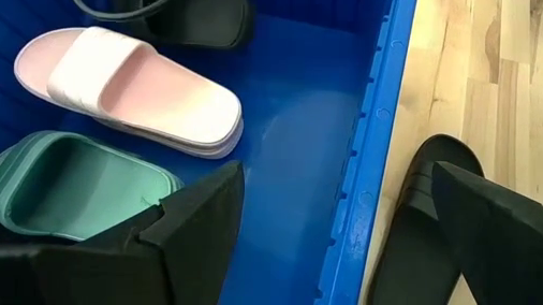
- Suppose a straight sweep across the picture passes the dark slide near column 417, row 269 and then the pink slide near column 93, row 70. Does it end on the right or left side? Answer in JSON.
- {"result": "left"}
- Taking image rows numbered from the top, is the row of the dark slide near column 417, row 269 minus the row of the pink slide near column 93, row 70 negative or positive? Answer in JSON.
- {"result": "positive"}
